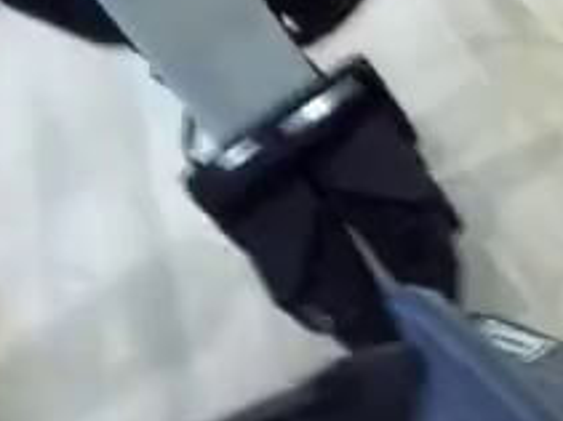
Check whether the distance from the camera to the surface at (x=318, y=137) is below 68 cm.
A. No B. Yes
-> B
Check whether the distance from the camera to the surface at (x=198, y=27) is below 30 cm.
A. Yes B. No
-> B
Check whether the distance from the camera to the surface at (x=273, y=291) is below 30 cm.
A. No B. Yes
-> A
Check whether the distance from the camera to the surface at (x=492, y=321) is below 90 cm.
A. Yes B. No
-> A
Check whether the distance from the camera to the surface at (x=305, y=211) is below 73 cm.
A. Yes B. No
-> A
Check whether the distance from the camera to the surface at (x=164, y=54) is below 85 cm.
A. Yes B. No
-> A
